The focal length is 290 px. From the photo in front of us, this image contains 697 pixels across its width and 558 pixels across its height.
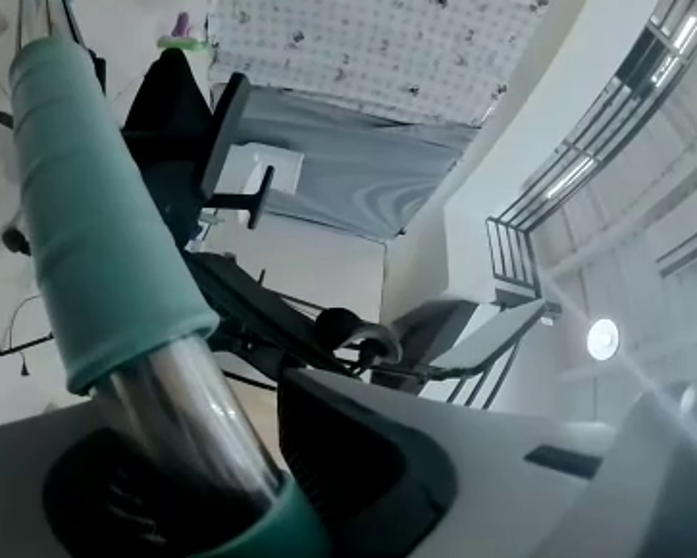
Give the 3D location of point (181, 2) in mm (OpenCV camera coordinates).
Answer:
(-681, -1294, 823)

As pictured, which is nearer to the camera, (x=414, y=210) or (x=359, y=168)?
(x=359, y=168)

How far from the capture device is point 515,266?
3751 millimetres

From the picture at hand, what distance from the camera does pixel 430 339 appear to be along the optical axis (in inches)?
133.28

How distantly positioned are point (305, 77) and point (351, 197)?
3.608 ft

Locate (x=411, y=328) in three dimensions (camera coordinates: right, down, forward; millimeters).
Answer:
(836, 652, 4059)

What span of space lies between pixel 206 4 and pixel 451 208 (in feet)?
10.769

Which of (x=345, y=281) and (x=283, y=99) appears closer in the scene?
(x=283, y=99)

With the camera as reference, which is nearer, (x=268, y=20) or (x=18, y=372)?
(x=18, y=372)

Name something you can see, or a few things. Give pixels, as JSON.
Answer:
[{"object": "teal sleeve", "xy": [93, 220]}]

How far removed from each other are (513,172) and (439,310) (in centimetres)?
175.6

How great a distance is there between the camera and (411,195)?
238.2 cm

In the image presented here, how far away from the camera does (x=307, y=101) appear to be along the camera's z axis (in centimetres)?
164.5

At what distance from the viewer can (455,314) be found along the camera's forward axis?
333.6 centimetres

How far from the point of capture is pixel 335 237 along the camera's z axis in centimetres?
288.1

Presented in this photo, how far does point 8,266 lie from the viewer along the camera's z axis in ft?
1.531

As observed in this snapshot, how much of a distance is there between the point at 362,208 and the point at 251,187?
1.069m

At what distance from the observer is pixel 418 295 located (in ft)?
11.477
